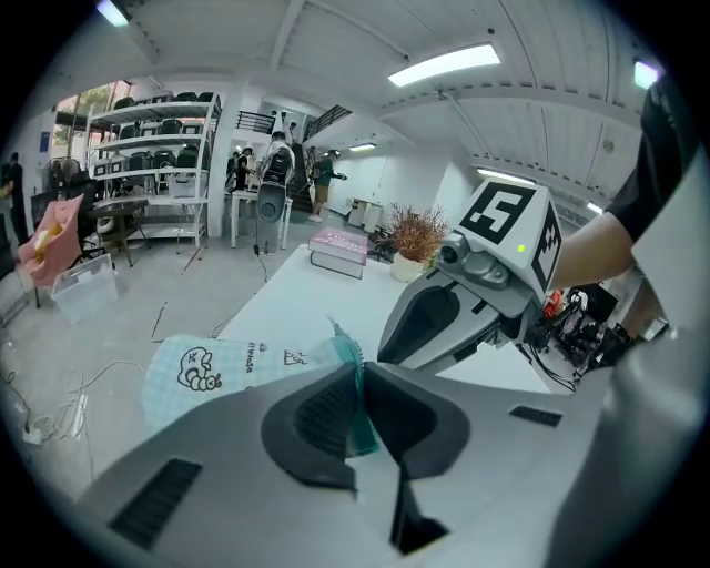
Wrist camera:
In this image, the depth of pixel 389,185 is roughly 3.64 m.
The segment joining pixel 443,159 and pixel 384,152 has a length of 1.69 m.
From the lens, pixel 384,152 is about 3.61 m away.
